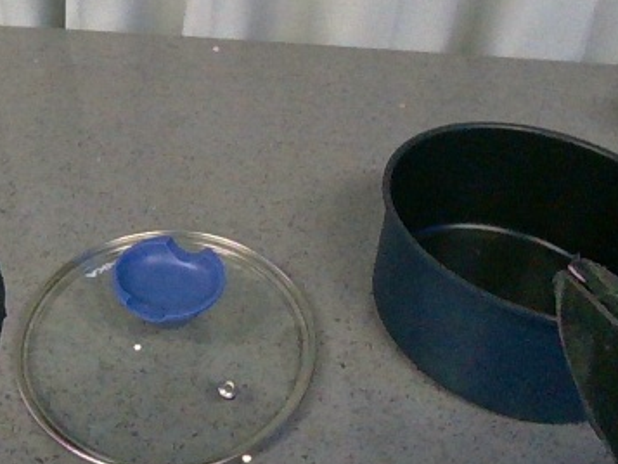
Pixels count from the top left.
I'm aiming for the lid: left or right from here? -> Left.
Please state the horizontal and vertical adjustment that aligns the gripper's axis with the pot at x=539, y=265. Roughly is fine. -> 21 centimeters to the right / 23 centimeters down.
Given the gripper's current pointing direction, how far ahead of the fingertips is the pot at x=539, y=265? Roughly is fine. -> 27 centimeters.
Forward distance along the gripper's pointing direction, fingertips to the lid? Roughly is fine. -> 20 centimeters.
